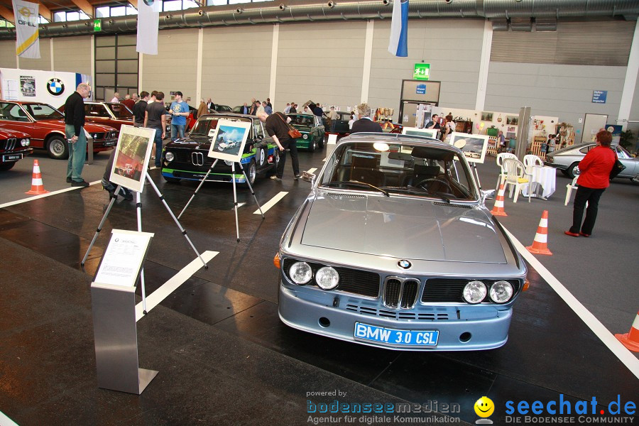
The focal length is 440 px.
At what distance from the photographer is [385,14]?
22.4 meters

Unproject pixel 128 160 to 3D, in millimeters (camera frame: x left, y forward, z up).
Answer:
(1933, 4441, 527)

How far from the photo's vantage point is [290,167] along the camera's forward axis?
13875 millimetres

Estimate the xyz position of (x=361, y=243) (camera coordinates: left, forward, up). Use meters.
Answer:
(-0.31, 3.21, -0.22)

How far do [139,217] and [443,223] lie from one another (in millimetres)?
2716

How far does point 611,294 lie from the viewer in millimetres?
5137

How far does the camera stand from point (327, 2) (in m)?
23.4

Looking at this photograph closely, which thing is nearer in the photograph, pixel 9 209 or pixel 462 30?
pixel 9 209

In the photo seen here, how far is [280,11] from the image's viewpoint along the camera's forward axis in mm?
24812

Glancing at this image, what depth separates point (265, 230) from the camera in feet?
22.5

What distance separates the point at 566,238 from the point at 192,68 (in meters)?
28.8

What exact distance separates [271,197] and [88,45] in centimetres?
3429

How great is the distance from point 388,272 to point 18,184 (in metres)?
9.01

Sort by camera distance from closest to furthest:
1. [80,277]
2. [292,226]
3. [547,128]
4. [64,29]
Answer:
[292,226] < [80,277] < [547,128] < [64,29]

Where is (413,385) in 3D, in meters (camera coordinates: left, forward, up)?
(-0.66, 3.09, -1.21)

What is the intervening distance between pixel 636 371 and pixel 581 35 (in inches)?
847

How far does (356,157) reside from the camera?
486cm

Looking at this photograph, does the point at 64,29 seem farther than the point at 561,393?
Yes

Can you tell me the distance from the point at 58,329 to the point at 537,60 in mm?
23412

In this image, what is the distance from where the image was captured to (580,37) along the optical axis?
66.7 feet

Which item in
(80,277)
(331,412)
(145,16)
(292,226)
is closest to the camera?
(331,412)

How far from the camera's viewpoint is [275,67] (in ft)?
91.4
